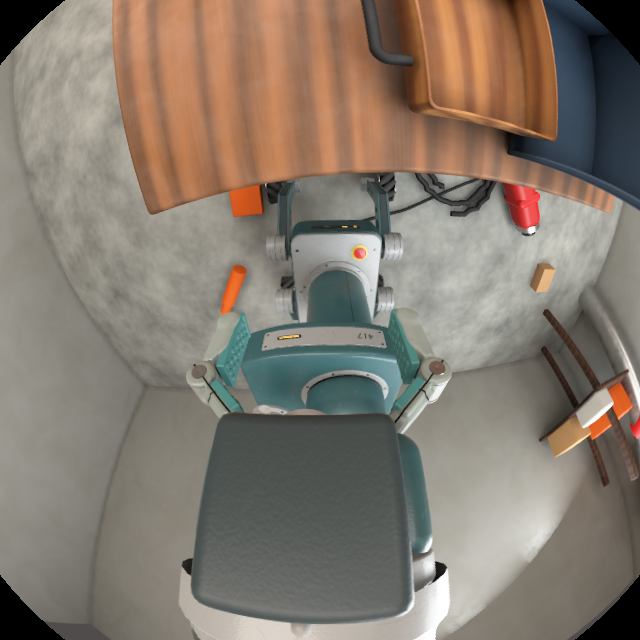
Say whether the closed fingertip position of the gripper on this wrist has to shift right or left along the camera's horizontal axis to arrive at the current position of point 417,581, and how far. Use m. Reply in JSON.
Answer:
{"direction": "right", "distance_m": 0.020}

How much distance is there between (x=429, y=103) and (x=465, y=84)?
9.7cm

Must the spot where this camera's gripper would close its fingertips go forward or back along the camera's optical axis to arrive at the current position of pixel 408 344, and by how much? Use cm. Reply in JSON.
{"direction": "back", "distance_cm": 2.4}

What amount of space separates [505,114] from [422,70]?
5.37 inches

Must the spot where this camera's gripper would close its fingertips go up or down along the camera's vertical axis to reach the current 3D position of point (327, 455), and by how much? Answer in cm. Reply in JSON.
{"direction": "down", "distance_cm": 2.0}

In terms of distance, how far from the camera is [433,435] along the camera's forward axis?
1456 millimetres

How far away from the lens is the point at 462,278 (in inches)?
48.37

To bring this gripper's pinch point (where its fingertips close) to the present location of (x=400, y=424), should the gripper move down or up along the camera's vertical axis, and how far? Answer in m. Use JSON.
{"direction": "down", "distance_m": 0.034}

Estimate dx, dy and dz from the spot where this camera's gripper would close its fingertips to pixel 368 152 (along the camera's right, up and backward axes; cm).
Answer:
(5.3, 17.9, -9.8)

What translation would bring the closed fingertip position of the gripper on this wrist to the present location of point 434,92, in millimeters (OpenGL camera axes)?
(117, 232, -34)

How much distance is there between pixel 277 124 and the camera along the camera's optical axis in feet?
0.648

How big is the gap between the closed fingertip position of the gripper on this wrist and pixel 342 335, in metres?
0.285

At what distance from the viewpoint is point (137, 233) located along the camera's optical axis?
1.031m

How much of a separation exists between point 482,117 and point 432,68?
0.083 m

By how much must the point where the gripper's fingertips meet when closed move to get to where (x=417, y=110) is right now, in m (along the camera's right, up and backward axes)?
(0.093, 0.198, -0.040)

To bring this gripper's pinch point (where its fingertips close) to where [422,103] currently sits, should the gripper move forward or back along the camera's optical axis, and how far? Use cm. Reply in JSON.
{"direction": "forward", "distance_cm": 2.0}

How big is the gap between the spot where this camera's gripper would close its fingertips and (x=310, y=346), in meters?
0.270

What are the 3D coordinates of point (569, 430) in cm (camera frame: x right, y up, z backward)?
(160.5, -71.1, -88.0)

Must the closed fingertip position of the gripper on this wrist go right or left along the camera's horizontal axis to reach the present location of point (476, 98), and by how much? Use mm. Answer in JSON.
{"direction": "right", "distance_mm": 169}

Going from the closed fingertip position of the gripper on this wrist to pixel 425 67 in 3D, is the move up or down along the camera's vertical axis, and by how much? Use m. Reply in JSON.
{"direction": "up", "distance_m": 0.200}
